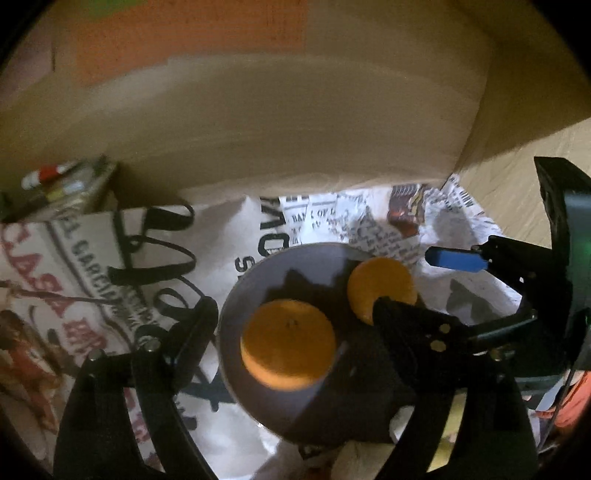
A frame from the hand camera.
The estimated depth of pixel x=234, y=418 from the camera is 0.129 metres.
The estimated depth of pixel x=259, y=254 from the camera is 0.240 metres.
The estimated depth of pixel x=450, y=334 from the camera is 0.095 metres.
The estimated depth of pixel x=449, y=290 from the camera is 0.229 metres.
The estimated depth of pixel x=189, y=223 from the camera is 0.162 metres.
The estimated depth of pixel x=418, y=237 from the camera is 0.296 metres.
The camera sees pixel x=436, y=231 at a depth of 0.313 metres.
